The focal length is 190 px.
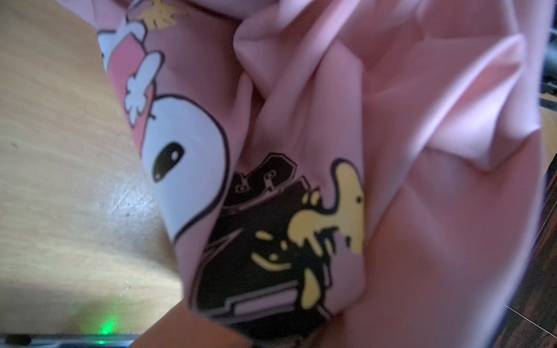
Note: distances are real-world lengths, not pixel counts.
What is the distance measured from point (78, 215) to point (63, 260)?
42mm

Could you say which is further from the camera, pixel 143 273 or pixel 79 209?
pixel 143 273

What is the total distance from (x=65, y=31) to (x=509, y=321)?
101.3 centimetres

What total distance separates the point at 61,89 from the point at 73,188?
0.075m

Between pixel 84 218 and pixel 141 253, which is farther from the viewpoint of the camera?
pixel 141 253

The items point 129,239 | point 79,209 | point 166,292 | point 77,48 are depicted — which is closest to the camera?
point 77,48

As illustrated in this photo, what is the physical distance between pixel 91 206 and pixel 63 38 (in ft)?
0.408

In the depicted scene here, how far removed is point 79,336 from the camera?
19.6 centimetres

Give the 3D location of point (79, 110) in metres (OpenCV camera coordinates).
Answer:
(-0.167, -0.050, 0.157)

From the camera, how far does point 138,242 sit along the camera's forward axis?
0.196 meters

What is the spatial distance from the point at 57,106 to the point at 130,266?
0.145 meters

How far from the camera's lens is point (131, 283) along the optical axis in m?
0.203

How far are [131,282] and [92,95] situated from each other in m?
0.170

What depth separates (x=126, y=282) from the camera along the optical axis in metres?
0.201

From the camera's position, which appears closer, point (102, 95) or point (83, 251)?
point (102, 95)

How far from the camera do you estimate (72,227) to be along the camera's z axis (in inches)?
6.82

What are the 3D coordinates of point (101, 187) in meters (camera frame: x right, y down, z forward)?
(-0.166, 0.008, 0.174)

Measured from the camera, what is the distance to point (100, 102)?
0.526 ft

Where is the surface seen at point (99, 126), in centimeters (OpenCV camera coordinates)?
(-15.8, -4.0, 16.4)

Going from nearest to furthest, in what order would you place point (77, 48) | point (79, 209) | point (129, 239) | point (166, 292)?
point (77, 48)
point (79, 209)
point (129, 239)
point (166, 292)

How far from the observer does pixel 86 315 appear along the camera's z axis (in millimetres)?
194

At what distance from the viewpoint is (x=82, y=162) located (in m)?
0.165

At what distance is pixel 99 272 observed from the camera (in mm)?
190
